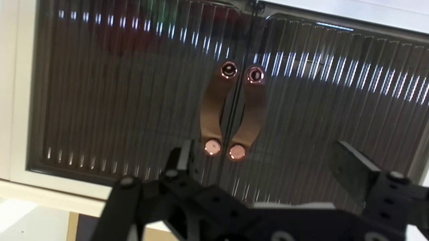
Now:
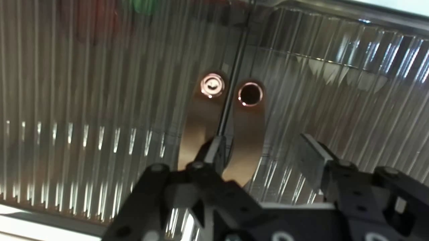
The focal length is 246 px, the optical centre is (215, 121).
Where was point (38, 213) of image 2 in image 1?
[92, 176]
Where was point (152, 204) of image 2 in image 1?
on the gripper
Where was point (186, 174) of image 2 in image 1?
on the gripper
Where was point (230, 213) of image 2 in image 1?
on the gripper
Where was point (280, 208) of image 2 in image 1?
on the gripper
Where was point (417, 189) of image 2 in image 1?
on the gripper
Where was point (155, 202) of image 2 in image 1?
on the gripper
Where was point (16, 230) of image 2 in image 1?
[75, 190]
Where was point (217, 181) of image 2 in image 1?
on the gripper
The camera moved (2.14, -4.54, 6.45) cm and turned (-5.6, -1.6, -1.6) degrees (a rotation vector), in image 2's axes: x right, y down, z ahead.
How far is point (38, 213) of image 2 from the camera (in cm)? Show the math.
Match in image 1: (92, 176)
Lens distortion: small
Without the rotation = (92, 176) rotated by (5.6, 1.6, 1.6) degrees = (101, 147)
Parallax in y = 147 - 213 = -66 px
Pixels from centre = 147 - 121 = 26 px
Depth = (focal length · move down - pixels from centre · move ahead) / parallax = (246 · (-4.54) - 26 · 6.45) / (-66) = (-1116.84 - 167.7) / (-66) = -1284.54 / (-66) = 19.5 cm
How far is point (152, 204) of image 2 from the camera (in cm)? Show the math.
Match in image 1: it moves with the camera, so can't triangulate
Depth ≈ 9.4 cm
